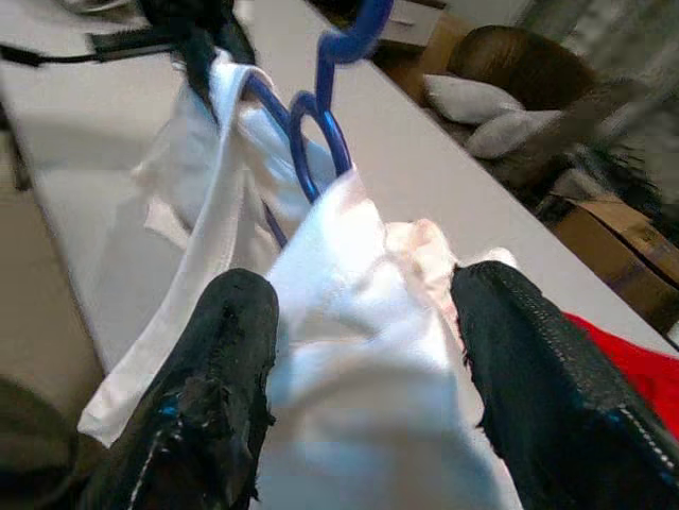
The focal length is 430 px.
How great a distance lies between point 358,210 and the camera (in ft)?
0.383

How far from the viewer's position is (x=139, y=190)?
444mm

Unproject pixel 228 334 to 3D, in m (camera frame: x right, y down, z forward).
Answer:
(-0.018, 0.014, 0.071)

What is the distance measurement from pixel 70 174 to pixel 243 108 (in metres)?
0.325

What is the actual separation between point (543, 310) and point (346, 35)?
0.072 metres

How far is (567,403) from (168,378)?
5.7cm

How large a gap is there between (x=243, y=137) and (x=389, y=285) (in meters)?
0.122

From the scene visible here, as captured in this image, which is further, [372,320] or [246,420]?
[372,320]

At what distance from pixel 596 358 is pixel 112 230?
422 mm

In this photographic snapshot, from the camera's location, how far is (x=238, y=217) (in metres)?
0.216

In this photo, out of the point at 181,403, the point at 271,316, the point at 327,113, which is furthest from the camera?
the point at 327,113

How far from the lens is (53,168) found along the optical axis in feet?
1.393

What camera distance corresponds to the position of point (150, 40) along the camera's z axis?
0.815 feet

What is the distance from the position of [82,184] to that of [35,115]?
0.117m

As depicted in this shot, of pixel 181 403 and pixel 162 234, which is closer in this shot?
pixel 181 403

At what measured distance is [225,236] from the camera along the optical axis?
0.718 ft

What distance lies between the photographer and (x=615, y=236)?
1.205 metres

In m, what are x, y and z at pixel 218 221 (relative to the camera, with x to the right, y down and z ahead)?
(-0.061, -0.015, 0.215)

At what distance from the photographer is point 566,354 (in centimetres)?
6.4

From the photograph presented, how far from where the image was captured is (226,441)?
0.060 m

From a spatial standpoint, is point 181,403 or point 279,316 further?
point 279,316

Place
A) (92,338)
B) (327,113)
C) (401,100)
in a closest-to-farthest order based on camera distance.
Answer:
(327,113)
(92,338)
(401,100)

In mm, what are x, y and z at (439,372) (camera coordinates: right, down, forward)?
(23, 28, 100)
